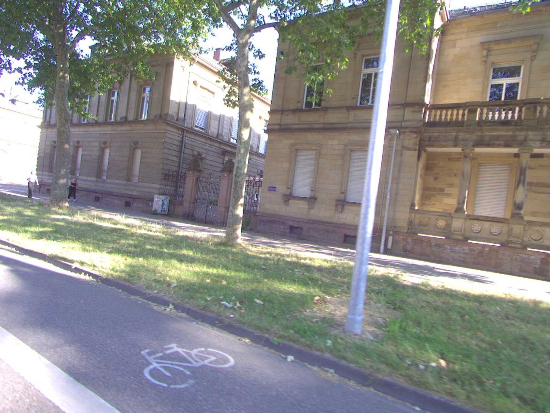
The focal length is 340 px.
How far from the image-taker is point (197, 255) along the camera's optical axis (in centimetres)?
822

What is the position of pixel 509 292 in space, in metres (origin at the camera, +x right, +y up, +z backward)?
(5.46, -1.92, -7.76)

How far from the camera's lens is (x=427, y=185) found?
14149 mm

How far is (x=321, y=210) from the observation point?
47.6 feet

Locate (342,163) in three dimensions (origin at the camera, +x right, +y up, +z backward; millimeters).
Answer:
(2811, 1733, -14165)

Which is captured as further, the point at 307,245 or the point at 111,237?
the point at 307,245

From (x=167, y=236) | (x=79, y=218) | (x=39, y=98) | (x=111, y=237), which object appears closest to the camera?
(x=111, y=237)

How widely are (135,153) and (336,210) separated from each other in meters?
14.6

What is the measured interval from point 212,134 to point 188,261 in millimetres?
17630

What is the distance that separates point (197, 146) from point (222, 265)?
1645 centimetres

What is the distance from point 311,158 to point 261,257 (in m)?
7.45

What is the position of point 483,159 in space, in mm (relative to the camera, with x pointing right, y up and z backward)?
(8088, 1768, -13109)

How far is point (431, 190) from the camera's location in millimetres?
14032

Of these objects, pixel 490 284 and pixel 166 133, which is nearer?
pixel 490 284

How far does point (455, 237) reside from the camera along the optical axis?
11756mm

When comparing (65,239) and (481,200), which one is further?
(481,200)

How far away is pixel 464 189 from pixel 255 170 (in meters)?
18.3

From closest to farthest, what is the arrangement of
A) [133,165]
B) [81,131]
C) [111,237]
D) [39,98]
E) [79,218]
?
[111,237]
[79,218]
[39,98]
[133,165]
[81,131]

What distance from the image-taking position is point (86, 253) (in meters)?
7.15

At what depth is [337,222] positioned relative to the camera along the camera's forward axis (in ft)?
46.3

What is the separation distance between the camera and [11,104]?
166ft

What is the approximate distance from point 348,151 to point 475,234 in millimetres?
5570

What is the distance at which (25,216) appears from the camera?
39.4ft
